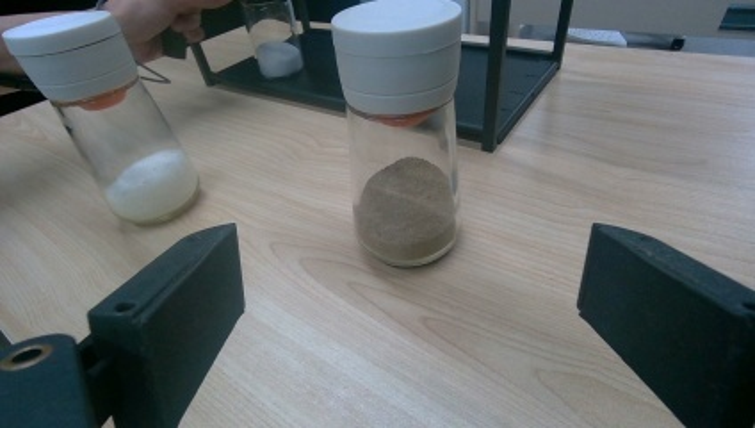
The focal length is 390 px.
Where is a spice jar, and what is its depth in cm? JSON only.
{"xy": [397, 36], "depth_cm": 15.1}
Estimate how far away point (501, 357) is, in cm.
19.3
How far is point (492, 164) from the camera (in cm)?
31.9
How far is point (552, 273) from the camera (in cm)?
22.9
